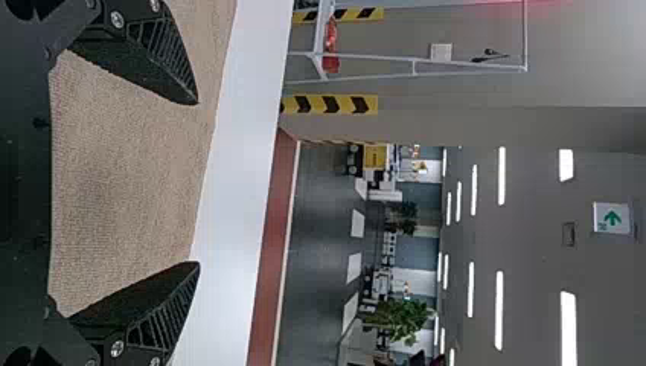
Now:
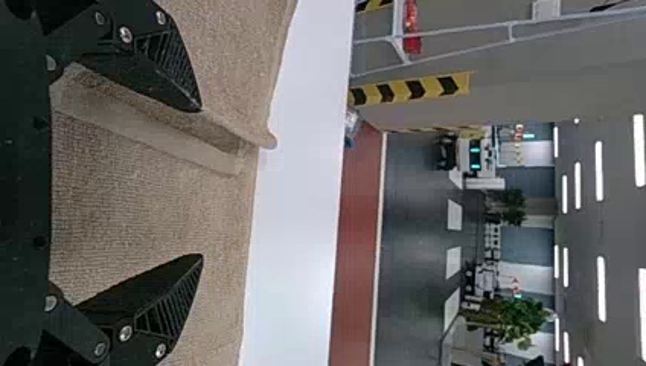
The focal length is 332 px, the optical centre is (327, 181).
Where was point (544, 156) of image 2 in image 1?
[435, 174]
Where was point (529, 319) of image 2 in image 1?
[415, 318]
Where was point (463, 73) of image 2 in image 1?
[374, 96]
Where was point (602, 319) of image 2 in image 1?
[470, 315]
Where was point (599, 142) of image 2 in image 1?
[475, 166]
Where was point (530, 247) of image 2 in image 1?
[420, 254]
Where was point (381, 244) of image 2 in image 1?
[289, 250]
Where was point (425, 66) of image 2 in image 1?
[341, 84]
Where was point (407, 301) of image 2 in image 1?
[310, 305]
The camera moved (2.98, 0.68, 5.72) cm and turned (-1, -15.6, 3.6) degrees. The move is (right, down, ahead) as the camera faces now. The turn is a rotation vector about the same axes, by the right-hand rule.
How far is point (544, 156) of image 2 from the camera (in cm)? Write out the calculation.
In image 1: (435, 174)
Lens distortion: small
Without the rotation = (435, 174) rotated by (1, 15.6, -3.6) degrees = (547, 156)
Shift in x = 547 - 544 = 3 px, too small to triangulate
Estimated depth ~ 1240.6 cm
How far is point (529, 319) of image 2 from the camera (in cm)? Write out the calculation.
In image 1: (415, 318)
Lens distortion: small
Without the rotation = (415, 318) rotated by (1, 15.6, -3.6) degrees = (531, 318)
Shift in x = 531 - 529 = 2 px, too small to triangulate
Estimated depth ~ 757.9 cm
